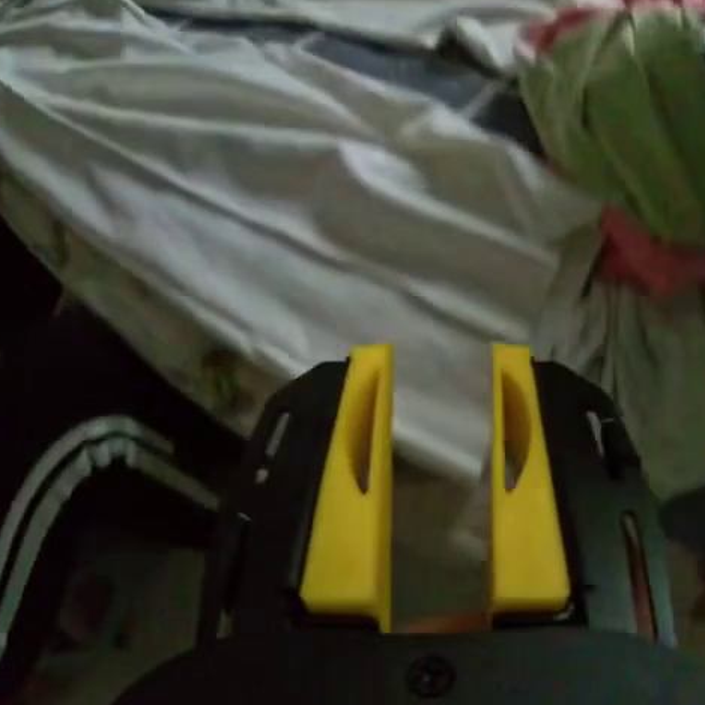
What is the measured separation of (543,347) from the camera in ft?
0.721

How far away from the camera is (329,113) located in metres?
0.295

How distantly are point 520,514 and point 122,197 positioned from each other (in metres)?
0.355

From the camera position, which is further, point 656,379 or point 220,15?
point 220,15

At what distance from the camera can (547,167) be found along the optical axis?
0.820 feet

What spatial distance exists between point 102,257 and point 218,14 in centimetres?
29.5

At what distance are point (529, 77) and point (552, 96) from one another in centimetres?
3.2

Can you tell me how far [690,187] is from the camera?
6.69 inches

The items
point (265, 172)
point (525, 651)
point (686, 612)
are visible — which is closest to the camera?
point (525, 651)

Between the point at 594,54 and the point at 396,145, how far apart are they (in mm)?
152

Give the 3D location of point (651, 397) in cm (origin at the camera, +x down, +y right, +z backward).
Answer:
(2.7, 16.9, -19.9)

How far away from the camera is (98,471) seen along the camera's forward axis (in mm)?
287

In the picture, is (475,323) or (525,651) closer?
(525,651)

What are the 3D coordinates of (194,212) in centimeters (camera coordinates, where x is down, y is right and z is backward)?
(-9.7, -11.6, -28.9)

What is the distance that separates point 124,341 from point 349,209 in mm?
193

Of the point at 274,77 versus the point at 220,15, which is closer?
the point at 274,77

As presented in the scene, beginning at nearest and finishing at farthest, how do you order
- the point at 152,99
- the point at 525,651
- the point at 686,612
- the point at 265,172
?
the point at 525,651
the point at 686,612
the point at 265,172
the point at 152,99

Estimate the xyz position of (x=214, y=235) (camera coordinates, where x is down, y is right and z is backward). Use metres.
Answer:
(-0.078, -0.097, -0.282)

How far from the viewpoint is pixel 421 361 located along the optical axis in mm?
232

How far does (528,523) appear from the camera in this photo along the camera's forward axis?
0.064 meters

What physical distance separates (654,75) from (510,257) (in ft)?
0.466

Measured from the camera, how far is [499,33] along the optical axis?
12.47 inches

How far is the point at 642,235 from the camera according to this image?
19.2cm
